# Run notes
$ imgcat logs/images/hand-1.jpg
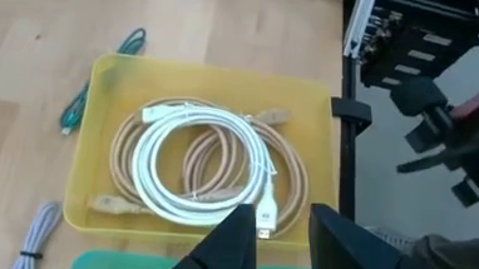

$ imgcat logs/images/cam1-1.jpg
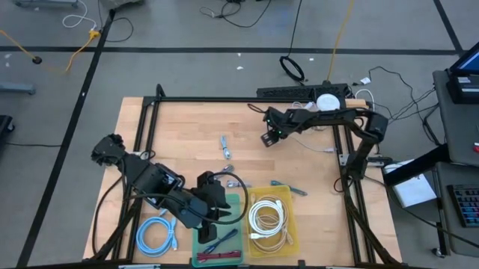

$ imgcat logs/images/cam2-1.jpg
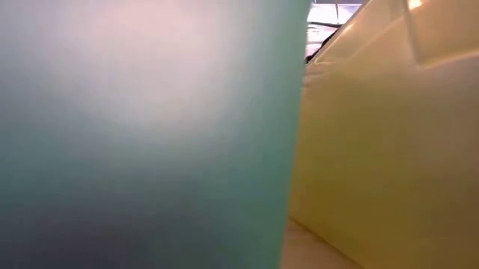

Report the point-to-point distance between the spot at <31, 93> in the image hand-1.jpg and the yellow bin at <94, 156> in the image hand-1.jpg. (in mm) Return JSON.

{"value_mm": 106}

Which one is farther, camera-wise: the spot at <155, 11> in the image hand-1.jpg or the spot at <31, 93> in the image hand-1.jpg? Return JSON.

{"value": "spot at <155, 11> in the image hand-1.jpg"}

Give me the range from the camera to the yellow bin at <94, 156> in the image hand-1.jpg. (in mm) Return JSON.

{"value_mm": 437}

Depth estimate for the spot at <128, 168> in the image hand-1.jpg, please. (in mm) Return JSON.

{"value_mm": 433}

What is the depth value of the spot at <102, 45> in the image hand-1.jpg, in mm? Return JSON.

{"value_mm": 502}

